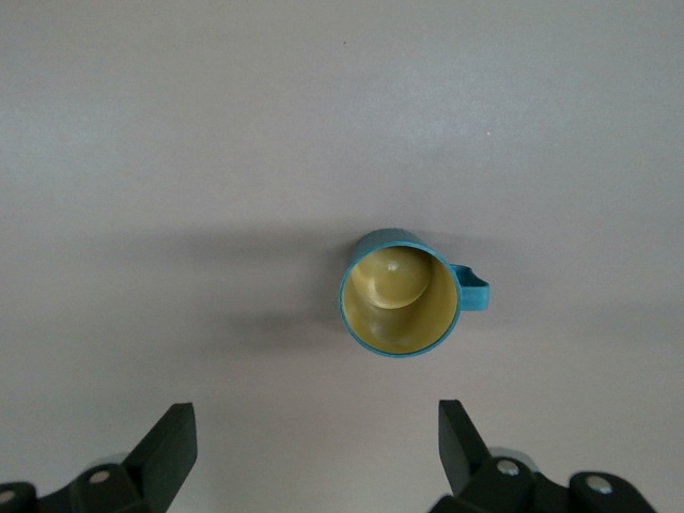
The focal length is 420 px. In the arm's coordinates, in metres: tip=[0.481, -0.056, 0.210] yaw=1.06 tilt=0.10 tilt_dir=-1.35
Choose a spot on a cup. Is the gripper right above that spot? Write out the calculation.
Cup: at (404, 298)
Spot straight below the gripper: (340, 311)
Gap right in the picture ≈ 0.051 m
Gap up in the picture ≈ -0.015 m, ignoring height (the point only appears above the landing spot because of the viewpoint)
Picture right, in the arm's axes = (cos(yaw), sin(yaw)) = (cos(1.06), sin(1.06)) = (0.489, 0.872)
Picture up, in the arm's axes = (-sin(yaw), cos(yaw)) = (-0.872, 0.489)
Move = gap right × picture right + gap up × picture up = 0.051 × (0.489, 0.872) + (-0.015) × (-0.872, 0.489) = (0.038, 0.037) m
New position = tip + move = (0.481, -0.056) + (0.038, 0.037) = (0.519, -0.019) m
Distance to move = √(0.038² + 0.037²) = 0.053 m
Lined up (within 0.02 m)? 0.053 ≥ 0.02, so no
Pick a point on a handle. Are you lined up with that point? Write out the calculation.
Handle: at (473, 288)
Spot straight below the gripper: (340, 311)
Gap right in the picture ≈ 0.092 m
Gap up in the picture ≈ 0.015 m
Picture right, in the arm's axes = (cos(yaw), sin(yaw)) = (cos(1.06), sin(1.06)) = (0.489, 0.872)
Picture up, in the arm's axes = (-sin(yaw), cos(yaw)) = (-0.872, 0.489)
Move = gap right × picture right + gap up × picture up = 0.092 × (0.489, 0.872) + 0.015 × (-0.872, 0.489) = (0.032, 0.088) m
New position = tip + move = (0.481, -0.056) + (0.032, 0.088) = (0.513, 0.032) m
Distance to move = √(0.032² + 0.088²) = 0.094 m
Lined up (within 0.02 m)? 0.094 ≥ 0.02, so no
